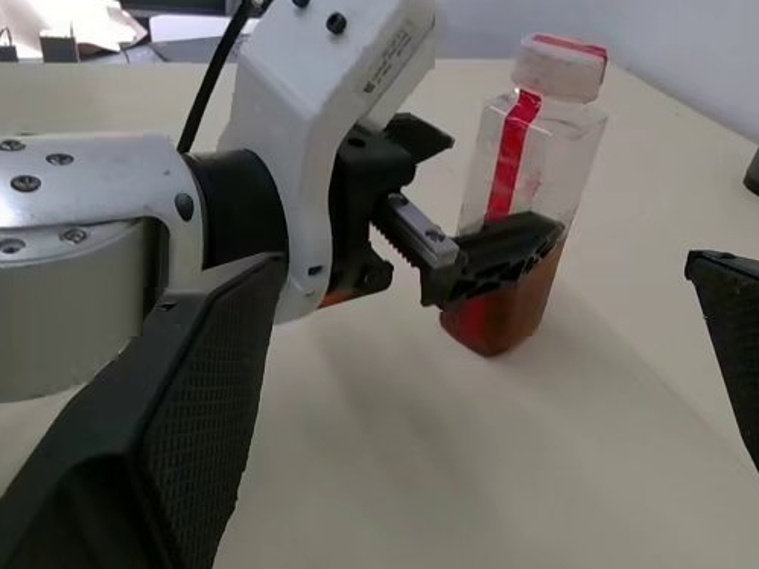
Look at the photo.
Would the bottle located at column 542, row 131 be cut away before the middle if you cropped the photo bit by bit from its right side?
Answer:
Yes.
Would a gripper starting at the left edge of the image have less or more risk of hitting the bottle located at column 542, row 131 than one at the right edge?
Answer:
Less.
